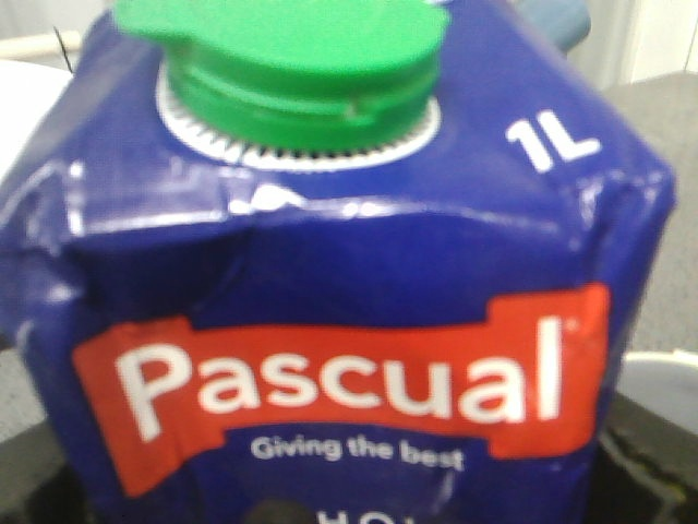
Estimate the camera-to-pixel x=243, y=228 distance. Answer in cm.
Somewhere near 4.8 cm.

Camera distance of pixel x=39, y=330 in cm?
About 5.0 cm.

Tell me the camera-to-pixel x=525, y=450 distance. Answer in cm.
The camera is 6.1 cm from pixel x=525, y=450.

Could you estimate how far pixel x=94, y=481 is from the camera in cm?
The depth is 6.1 cm.

